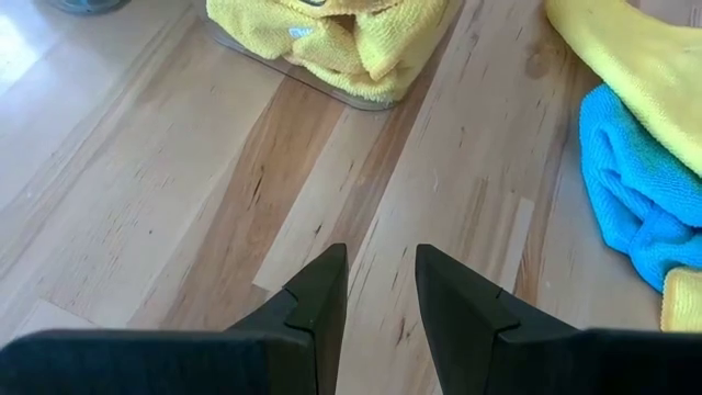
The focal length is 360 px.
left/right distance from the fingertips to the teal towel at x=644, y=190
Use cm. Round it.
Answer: 15 cm right, more or less.
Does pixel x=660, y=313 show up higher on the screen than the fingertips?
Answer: No.
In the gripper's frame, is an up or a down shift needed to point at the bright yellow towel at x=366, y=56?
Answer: It's up.
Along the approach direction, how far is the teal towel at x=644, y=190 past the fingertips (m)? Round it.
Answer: About 0.08 m.
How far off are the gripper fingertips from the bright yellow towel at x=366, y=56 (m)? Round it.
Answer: Distance is 0.12 m.
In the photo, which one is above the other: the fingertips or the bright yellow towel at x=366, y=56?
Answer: In the photo, the bright yellow towel at x=366, y=56 is above the fingertips.
